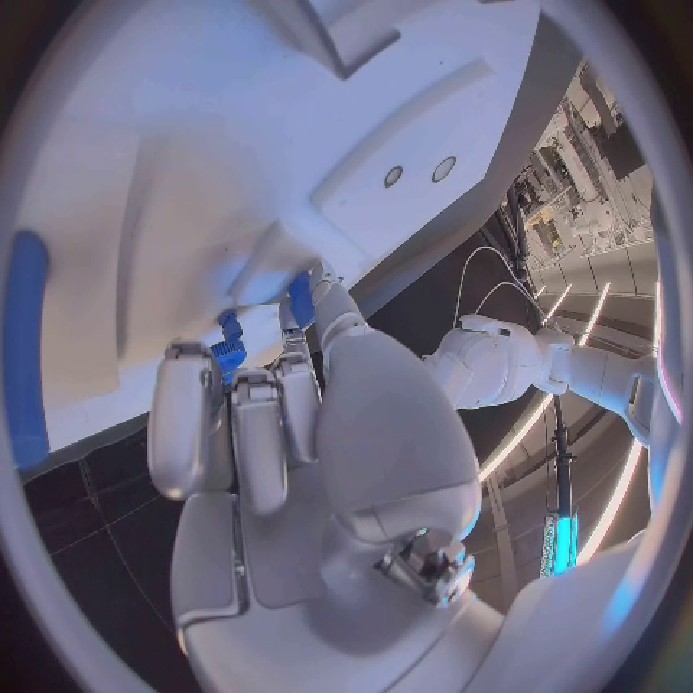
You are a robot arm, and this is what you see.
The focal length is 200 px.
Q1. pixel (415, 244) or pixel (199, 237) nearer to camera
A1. It's pixel (199, 237).

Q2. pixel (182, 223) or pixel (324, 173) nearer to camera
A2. It's pixel (182, 223).

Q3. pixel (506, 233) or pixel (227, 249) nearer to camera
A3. It's pixel (227, 249).

